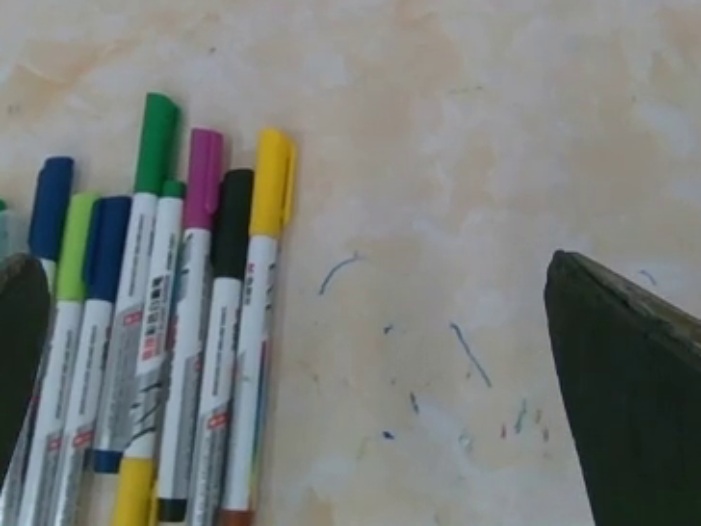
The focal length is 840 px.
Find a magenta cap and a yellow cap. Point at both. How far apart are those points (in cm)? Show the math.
Magenta cap: at (207, 151), depth ~ 31.9 cm
Yellow cap: at (274, 155), depth ~ 31.5 cm
Offset across the image ~ 2.6 cm
Depth offset = 31.9 - 31.5 = 0.4 cm
Straight-line distance = sqrt(offset across the image**2 + depth offset**2) = sqrt(2.6**2 + 0.4**2) = 2.6 cm
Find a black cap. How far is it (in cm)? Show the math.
Location: (230, 237)
Opposite edges: (226, 275), (236, 170)
Span in pixels = sqrt((236 - 226)**2 + (275 - 170)**2) = 105 px
Physical span ~ 4.0 cm
Distance = focal length * physical span / span in pixels = 840 * 4.0 / 105 = 32.0 cm
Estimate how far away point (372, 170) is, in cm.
31.6
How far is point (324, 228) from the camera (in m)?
0.31
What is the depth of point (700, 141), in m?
0.30
